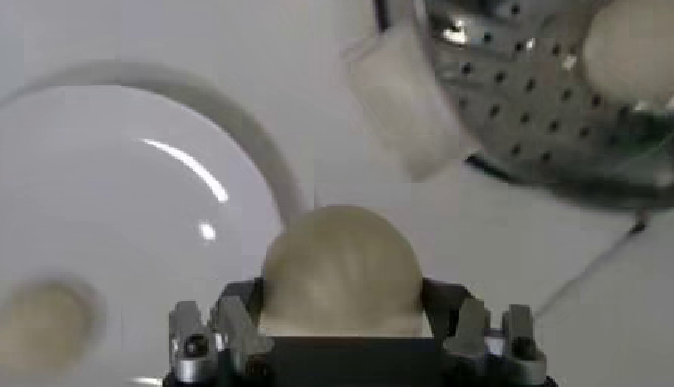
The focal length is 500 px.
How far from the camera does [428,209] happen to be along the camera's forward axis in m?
0.515

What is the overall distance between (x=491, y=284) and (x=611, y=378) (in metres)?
0.158

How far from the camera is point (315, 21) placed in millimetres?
449

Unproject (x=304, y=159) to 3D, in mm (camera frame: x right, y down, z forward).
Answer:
(-32, -33, 477)

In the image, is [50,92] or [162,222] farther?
[162,222]

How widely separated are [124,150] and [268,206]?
0.139 meters

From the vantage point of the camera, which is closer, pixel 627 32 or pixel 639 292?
pixel 627 32

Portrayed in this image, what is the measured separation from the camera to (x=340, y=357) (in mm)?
159

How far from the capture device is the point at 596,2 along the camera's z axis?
0.343 meters

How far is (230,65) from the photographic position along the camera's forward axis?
1.453 feet

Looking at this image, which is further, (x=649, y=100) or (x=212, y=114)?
(x=212, y=114)

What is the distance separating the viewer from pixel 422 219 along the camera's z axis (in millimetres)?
516

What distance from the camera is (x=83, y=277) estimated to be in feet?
1.505

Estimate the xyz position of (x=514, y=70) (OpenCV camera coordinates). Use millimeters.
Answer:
(124, -86, 346)

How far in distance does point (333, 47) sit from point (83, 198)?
0.268 metres

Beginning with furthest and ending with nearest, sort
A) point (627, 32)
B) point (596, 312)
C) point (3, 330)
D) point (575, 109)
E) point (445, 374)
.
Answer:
point (596, 312) → point (3, 330) → point (575, 109) → point (627, 32) → point (445, 374)

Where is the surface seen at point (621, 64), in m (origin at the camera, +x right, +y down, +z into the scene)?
(0.187, -0.085, 0.327)

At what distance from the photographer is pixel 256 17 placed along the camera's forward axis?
0.438 m

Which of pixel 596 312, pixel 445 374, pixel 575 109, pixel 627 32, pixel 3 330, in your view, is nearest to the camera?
pixel 445 374

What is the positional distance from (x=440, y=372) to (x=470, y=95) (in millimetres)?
235

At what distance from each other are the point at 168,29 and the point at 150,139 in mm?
99

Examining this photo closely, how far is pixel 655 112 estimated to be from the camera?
0.366 metres

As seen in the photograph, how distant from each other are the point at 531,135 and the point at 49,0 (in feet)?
1.323
